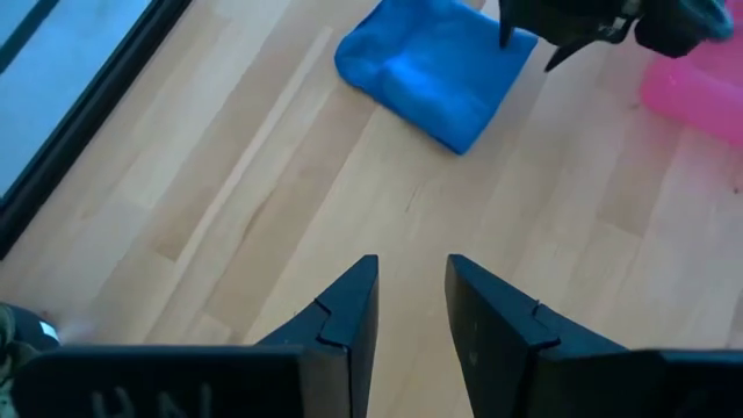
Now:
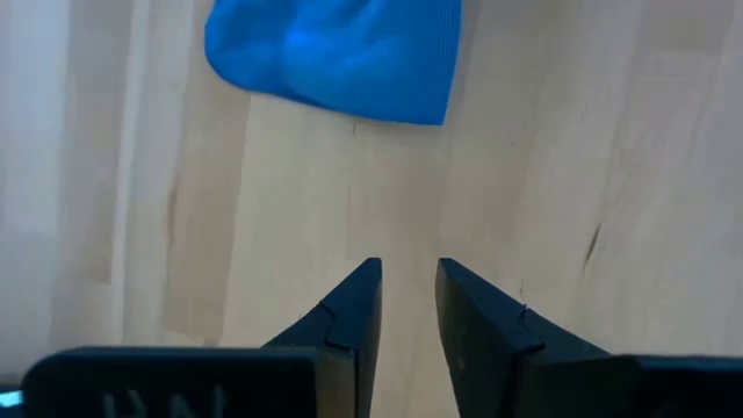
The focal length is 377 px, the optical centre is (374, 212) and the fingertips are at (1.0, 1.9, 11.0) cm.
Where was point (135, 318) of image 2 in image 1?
[180, 299]
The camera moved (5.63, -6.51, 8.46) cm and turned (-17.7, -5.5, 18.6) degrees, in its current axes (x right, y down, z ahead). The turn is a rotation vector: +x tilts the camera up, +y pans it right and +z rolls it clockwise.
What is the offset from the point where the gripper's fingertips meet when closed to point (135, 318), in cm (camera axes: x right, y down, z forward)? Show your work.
In image 1: (180, 299)
Lens distortion: small
Without the rotation = (180, 299) rotated by (17.7, 5.5, -18.6) degrees = (247, 229)
Parallax in x = 247 − 135 = 112 px
Pixels from centre = 247 − 374 = -127 px
Depth = (focal length × move right − pixels from centre × move ahead) / parallax = (377 × 5.63 − (-127) × 8.46) / 112 = (2122.51 − (-1074.42)) / 112 = 3196.93 / 112 = 28.5 cm
Right of the camera ≈ -18.3 cm
Down from the camera ≈ 8.1 cm
Offset = (right, down, depth) − fingertips = (-18.3, 8.1, 28.5) − (1.0, 1.9, 11.0) = (-19.3, 6.2, 17.5) cm
Between the fingers? no
